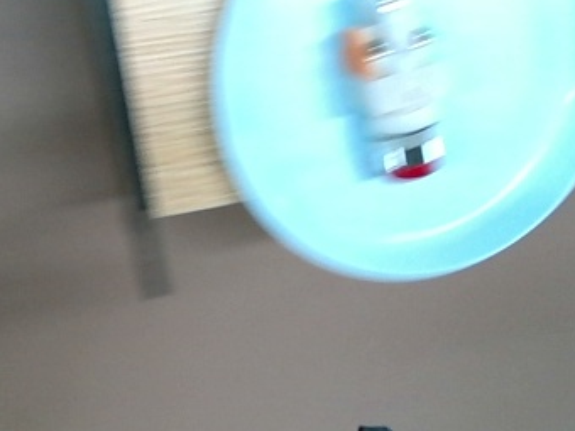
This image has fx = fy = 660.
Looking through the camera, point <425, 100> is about 0.30 m away.
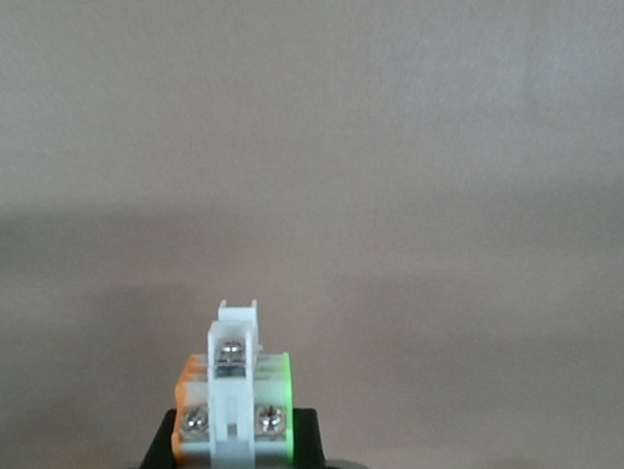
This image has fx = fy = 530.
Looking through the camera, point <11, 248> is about 0.23 m away.
